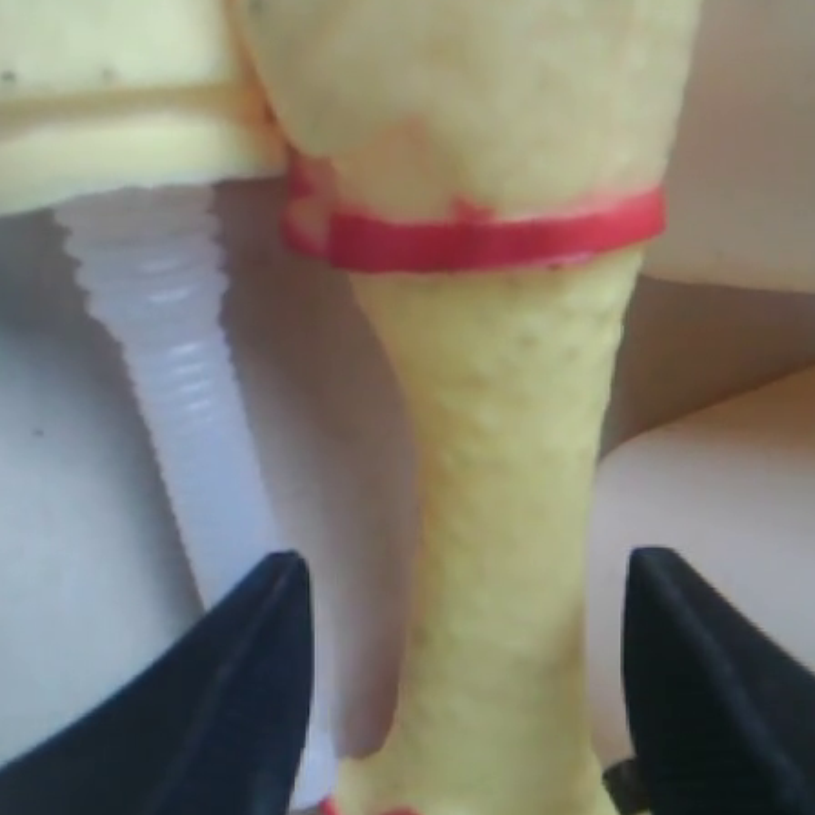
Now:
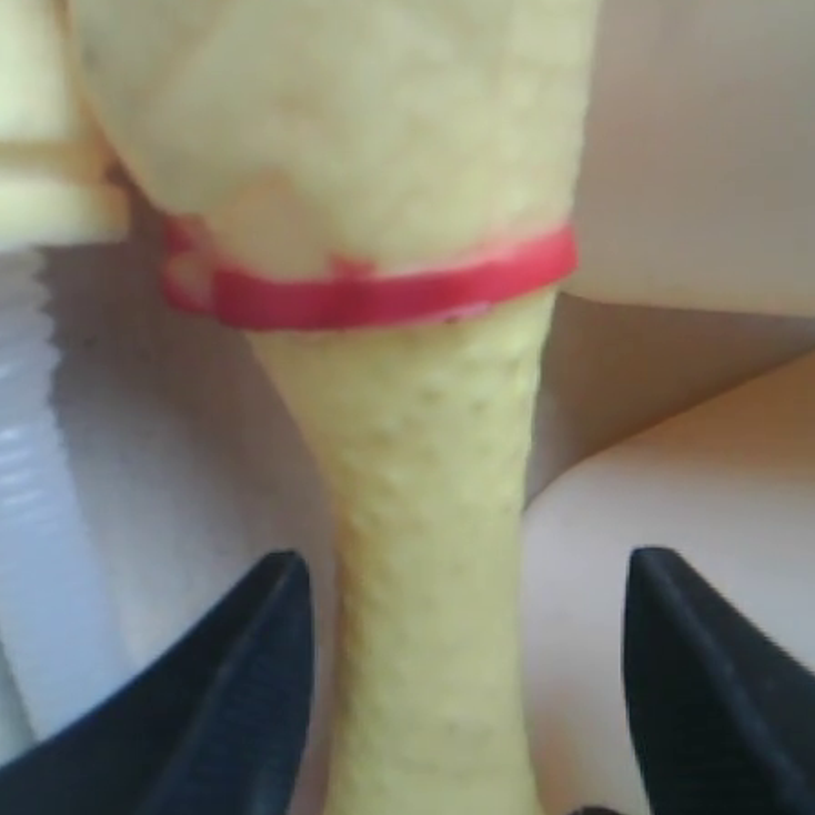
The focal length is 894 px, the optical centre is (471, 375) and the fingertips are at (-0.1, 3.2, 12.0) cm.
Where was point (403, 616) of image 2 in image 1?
[484, 553]
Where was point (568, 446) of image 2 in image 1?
[629, 420]
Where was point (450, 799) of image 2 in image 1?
[513, 729]
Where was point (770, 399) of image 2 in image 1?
out of view
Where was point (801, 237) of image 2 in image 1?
out of view
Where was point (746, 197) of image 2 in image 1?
out of view
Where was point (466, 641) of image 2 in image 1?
[540, 579]
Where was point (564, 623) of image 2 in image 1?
[615, 581]
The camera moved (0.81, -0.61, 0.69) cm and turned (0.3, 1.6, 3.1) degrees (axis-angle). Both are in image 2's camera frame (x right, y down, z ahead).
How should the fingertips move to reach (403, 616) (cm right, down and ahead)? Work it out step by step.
In image 1: (484, 553)
Lens distortion: small
Corrected for the turn = (484, 553) rotated by (-0.3, -1.6, -3.1) degrees = (469, 558)
Shift in x = 469 - 403 = 66 px
Pixels from centre = 469 - 471 = -2 px
Depth = (focal length * move right - pixels from centre * move ahead) / shift = (894 * 0.81 - (-2) * 0.69) / 66 = (724.14 - (-1.38)) / 66 = 725.52 / 66 = 11.0 cm
Right of the camera = (x - centre x) * depth / focal length = (403 - 471) * 11.0 / 894 = -0.8 cm
Down from the camera = (y - centre y) * depth / focal length = (616 - 375) * 11.0 / 894 = 3.0 cm
Offset = (right, down, depth) - fingertips = (-0.8, 3.0, 11.0) - (-0.1, 3.2, 12.0) = (-0.7, -0.2, -1.0) cm
Between the fingers? yes
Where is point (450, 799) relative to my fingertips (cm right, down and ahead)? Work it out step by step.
In image 1: (513, 729)
Lens distortion: small
Corrected for the turn = (513, 729) rotated by (-0.3, -1.6, -3.1) degrees = (507, 732)
Shift in y = 732 - 799 = -67 px
Pixels from centre = 732 - 375 = 357 px
Depth = (focal length * move down - pixels from centre * move ahead) / shift = (894 * (-0.61) - 357 * 0.69) / (-67) = (-545.34 - 246.33) / (-67) = -791.67 / (-67) = 11.8 cm
Right of the camera = (x - centre x) * depth / focal length = (450 - 471) * 11.8 / 894 = -0.3 cm
Down from the camera = (y - centre y) * depth / focal length = (799 - 375) * 11.8 / 894 = 5.6 cm
Offset = (right, down, depth) - fingertips = (-0.3, 5.6, 11.8) - (-0.1, 3.2, 12.0) = (-0.2, 2.4, -0.2) cm
Between the fingers? no
